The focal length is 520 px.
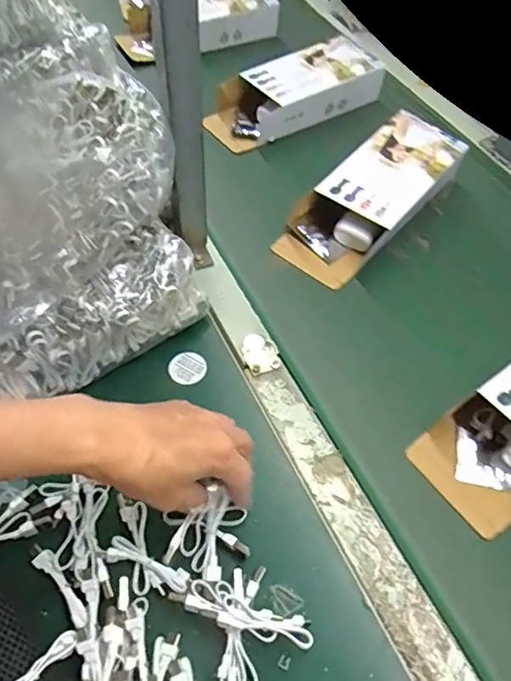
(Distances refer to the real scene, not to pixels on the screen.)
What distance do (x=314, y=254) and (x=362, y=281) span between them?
0.089 meters

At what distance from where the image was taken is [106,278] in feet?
1.419

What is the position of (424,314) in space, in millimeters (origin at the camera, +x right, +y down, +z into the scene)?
(202, -31, 623)

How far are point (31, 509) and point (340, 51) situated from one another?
0.704 m

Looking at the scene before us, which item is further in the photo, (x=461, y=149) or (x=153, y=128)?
(x=461, y=149)

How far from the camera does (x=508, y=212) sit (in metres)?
0.622

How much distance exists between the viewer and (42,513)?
399 millimetres

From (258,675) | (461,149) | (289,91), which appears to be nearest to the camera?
(258,675)

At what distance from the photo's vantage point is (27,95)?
1.481ft

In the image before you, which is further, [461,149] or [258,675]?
[461,149]

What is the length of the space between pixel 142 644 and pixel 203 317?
27.8 centimetres

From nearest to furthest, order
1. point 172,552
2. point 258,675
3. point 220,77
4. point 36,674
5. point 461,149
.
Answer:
point 36,674
point 258,675
point 172,552
point 461,149
point 220,77

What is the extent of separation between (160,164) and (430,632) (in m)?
0.417

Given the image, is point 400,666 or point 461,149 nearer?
point 400,666

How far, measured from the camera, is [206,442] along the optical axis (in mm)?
338

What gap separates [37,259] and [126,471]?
19.2 centimetres

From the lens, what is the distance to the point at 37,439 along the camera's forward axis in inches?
11.22

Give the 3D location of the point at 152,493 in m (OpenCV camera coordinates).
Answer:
(-0.064, 0.095, 0.323)

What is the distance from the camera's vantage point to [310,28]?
0.884 meters

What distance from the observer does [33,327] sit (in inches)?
16.21

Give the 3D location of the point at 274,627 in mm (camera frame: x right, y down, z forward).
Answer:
(13, 192, 351)

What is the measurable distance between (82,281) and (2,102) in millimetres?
178

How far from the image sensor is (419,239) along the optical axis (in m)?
0.605
